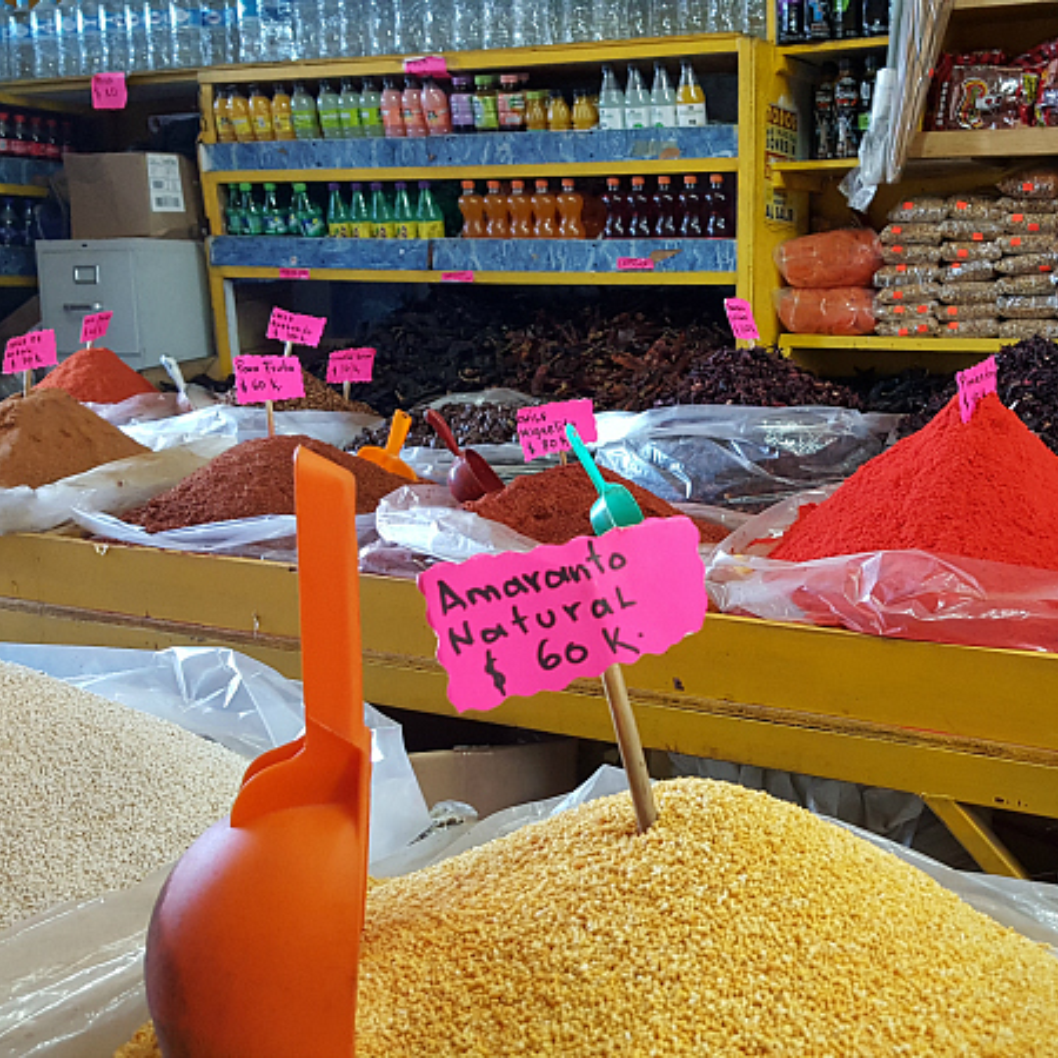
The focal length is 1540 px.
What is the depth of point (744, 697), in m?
1.954
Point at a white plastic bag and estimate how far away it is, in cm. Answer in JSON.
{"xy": [29, 504], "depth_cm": 249.0}
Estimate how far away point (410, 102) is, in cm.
436.5
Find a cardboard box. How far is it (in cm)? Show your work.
Location: (132, 196)
Endpoints: (69, 191), (198, 203)
Span in the image = √((198 - 69)² + (203 - 191)²) = 130 px
Actual span ≈ 40.6 cm
Distance from the camera = focal length × actual span / span in the image = 1540 × 40.6 / 130 = 481.0 cm
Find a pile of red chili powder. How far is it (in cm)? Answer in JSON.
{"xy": [960, 499], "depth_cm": 195.7}
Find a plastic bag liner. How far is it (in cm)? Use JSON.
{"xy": [953, 591], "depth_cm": 183.2}
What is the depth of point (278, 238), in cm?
461.2
